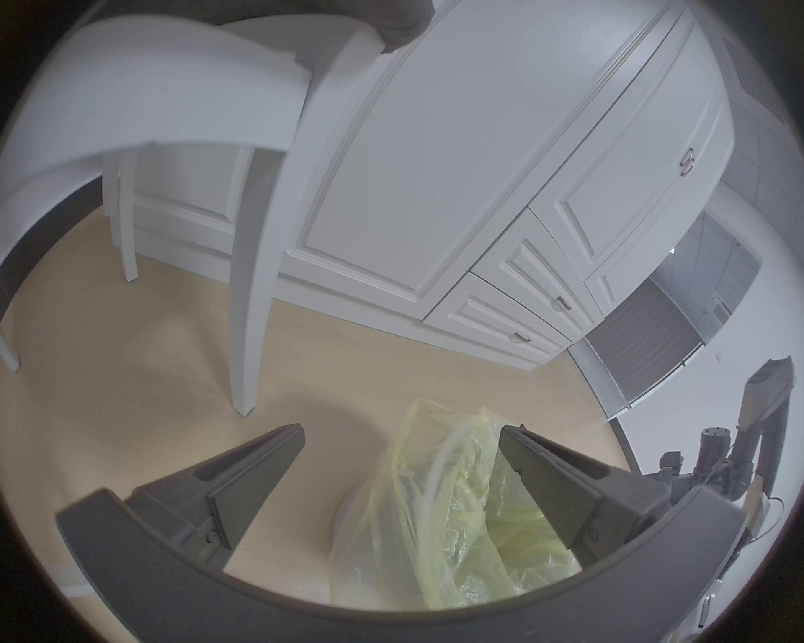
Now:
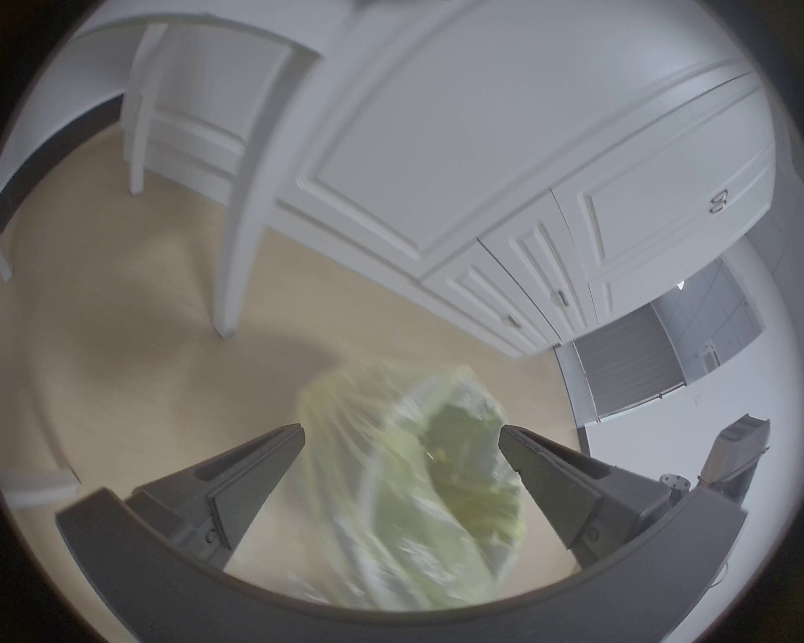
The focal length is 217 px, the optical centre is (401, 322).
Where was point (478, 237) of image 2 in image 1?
[469, 269]
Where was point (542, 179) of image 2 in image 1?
[518, 199]
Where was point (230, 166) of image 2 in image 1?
[222, 246]
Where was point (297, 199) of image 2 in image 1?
[291, 268]
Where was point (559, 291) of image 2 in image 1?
[559, 298]
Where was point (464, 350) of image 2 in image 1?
[480, 376]
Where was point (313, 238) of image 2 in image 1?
[313, 301]
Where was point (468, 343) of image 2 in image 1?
[482, 369]
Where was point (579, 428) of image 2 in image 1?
[612, 421]
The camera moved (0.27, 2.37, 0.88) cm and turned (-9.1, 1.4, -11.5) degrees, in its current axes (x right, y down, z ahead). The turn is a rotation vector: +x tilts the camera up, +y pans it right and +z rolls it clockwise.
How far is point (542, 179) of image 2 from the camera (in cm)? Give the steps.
Match in image 1: (518, 199)
Lens distortion: too large to triangulate
Depth by eye ≈ 30.9 cm
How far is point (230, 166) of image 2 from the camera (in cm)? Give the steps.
Match in image 1: (222, 246)
Lens distortion: too large to triangulate
Depth by eye ≈ 27.0 cm
